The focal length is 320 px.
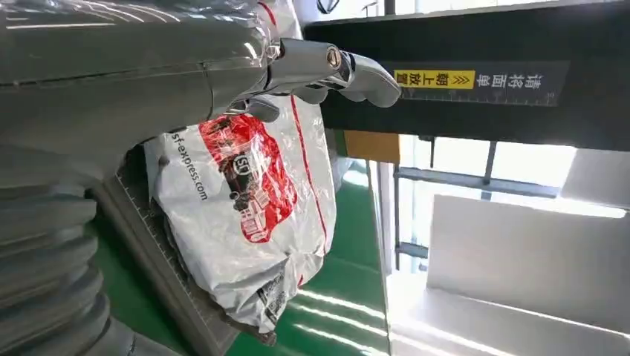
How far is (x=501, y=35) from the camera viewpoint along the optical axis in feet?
0.996

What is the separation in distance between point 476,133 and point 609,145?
0.117 m

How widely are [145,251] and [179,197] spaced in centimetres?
6.8

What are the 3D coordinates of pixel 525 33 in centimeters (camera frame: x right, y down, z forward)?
(18.8, -14.0, 29.4)

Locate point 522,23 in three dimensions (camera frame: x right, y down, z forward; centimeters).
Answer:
(18.4, -14.8, 29.2)

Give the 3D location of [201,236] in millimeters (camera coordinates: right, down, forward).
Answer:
(-93, 40, 246)

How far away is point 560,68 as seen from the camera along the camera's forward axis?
295 mm

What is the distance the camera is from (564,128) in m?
0.313

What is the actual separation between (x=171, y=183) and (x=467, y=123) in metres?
0.303

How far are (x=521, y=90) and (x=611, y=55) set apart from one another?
0.069 m

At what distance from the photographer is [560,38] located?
0.934ft

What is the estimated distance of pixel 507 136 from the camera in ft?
1.114

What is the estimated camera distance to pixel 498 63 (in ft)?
1.032

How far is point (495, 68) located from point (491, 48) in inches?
0.78

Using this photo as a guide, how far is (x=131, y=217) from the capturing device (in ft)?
0.769

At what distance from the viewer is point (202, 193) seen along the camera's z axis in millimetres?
229

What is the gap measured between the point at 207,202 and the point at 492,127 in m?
0.298

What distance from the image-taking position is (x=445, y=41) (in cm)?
32.7
